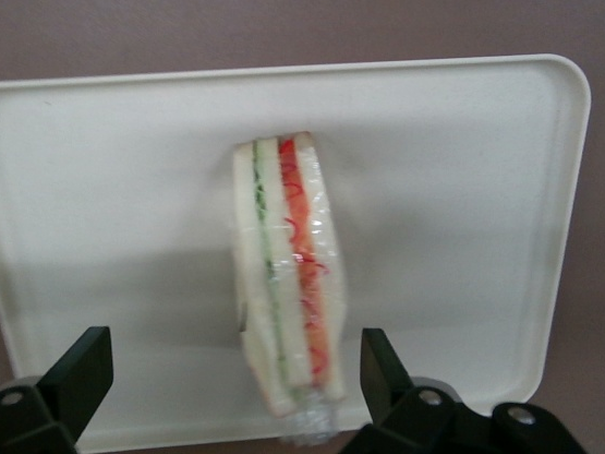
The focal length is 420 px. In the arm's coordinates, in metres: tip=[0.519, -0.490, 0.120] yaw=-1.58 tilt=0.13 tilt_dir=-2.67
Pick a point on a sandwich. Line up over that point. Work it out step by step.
Sandwich: pixel (287, 277)
Going straight down, the gripper lands at: (240, 281)
Offset right in the picture ~ 0.023 m
Offset up in the picture ~ 0.003 m
Picture right, in the arm's axes = (cos(yaw), sin(yaw)) = (cos(-1.58), sin(-1.58)) = (-0.009, -1.000)
Picture up, in the arm's axes = (-sin(yaw), cos(yaw)) = (1.000, -0.009)
Move = offset right * picture right + offset up * picture up = 0.023 * (-0.009, -1.000) + 0.003 * (1.000, -0.009) = (0.003, -0.023) m
Target = tip + move = (0.519, -0.490) + (0.003, -0.023) = (0.522, -0.513) m
Length of the move = sqrt(0.003**2 + (-0.023)**2) = 0.023 m
Already lined up (within 0.02 m)? 0.023 >= 0.02, so no
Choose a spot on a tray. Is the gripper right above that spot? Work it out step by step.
Tray: pixel (83, 214)
Going straight down, the gripper lands at: (240, 281)
Offset right in the picture ~ -0.098 m
Offset up in the picture ~ 0.014 m
Picture right, in the arm's axes = (cos(yaw), sin(yaw)) = (cos(-1.58), sin(-1.58)) = (-0.009, -1.000)
Picture up, in the arm's axes = (-sin(yaw), cos(yaw)) = (1.000, -0.009)
Move = offset right * picture right + offset up * picture up = -0.098 * (-0.009, -1.000) + 0.014 * (1.000, -0.009) = (0.015, 0.098) m
Target = tip + move = (0.519, -0.490) + (0.015, 0.098) = (0.534, -0.392) m
Length of the move = sqrt(0.015**2 + 0.098**2) = 0.099 m
Lined up (within 0.02 m)? 0.099 >= 0.02, so no
